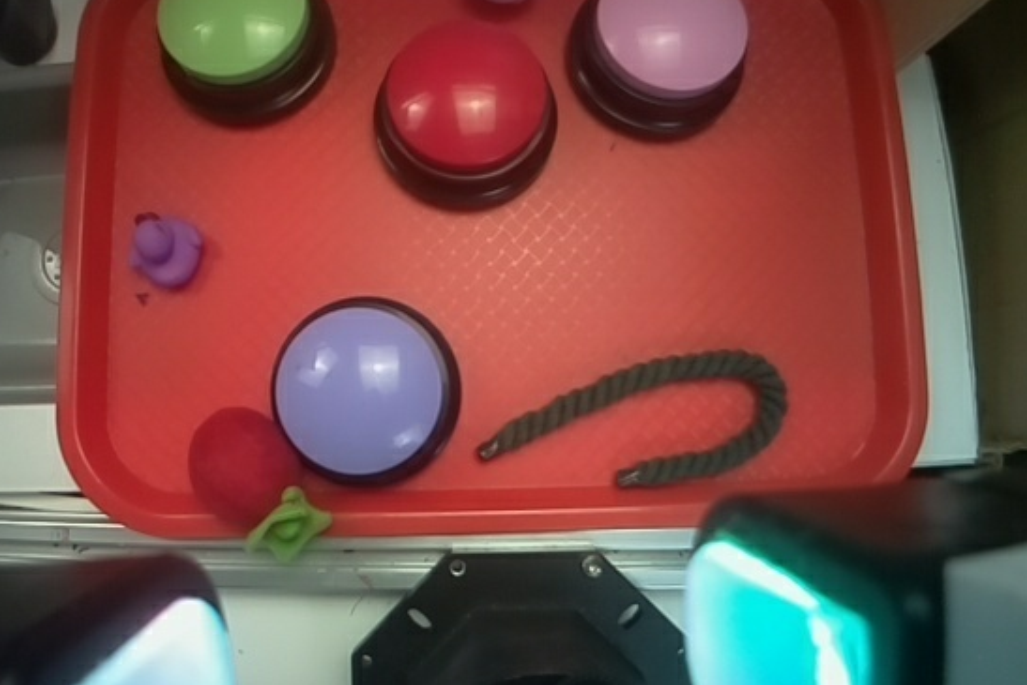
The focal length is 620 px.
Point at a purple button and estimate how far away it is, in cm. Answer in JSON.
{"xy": [671, 15], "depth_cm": 27.7}
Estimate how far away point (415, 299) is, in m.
0.292
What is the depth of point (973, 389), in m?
0.301
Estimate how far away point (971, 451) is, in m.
0.298
